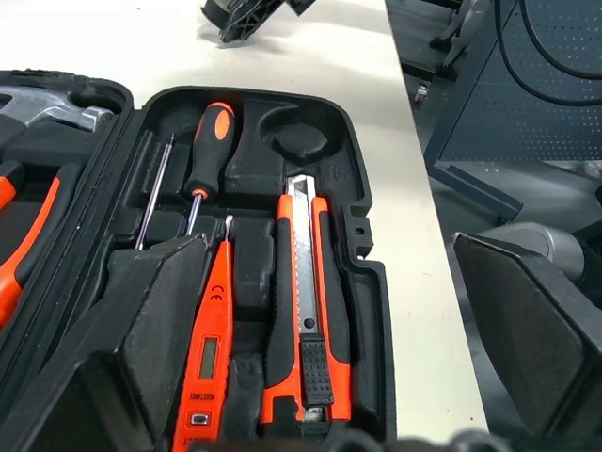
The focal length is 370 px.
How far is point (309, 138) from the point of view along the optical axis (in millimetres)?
252

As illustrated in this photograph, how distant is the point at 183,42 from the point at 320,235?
243mm

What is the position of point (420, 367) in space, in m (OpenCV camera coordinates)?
(0.059, 0.069, 0.180)

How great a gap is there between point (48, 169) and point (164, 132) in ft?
0.231

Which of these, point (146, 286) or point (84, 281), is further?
point (84, 281)

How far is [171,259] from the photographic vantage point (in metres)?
0.080

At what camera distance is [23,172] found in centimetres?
21.0

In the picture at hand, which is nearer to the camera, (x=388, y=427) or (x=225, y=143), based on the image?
(x=388, y=427)

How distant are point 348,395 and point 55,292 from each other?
0.131 meters

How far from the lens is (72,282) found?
0.161 meters

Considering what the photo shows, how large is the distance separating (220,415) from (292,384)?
0.030m

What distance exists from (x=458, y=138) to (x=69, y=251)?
3.829 ft

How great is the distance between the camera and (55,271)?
0.536 ft

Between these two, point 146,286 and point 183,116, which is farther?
point 183,116

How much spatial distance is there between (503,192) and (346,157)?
1.086 metres

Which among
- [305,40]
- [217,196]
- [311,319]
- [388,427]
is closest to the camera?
[388,427]

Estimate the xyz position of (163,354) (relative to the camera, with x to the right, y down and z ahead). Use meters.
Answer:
(-0.027, 0.025, 0.073)

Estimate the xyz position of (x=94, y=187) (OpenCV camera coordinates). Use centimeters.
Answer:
(-10.9, -2.1, 19.6)

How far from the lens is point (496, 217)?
1.171 m

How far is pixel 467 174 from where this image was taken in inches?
46.50

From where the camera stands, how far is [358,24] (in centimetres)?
40.4

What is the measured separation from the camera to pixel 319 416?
0.149m

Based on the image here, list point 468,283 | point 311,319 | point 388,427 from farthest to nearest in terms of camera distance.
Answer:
point 311,319 > point 388,427 > point 468,283
